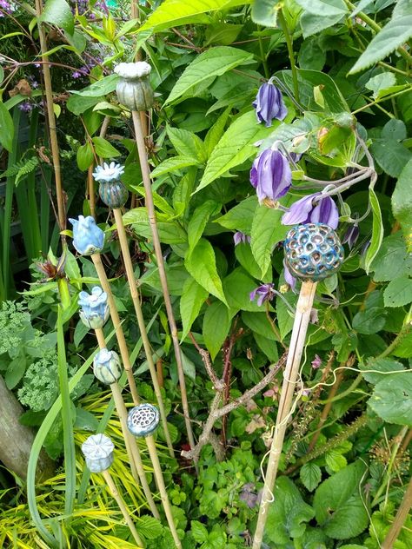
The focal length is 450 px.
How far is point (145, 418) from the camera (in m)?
0.65
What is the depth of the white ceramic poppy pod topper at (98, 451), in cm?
64.0
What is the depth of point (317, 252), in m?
0.42
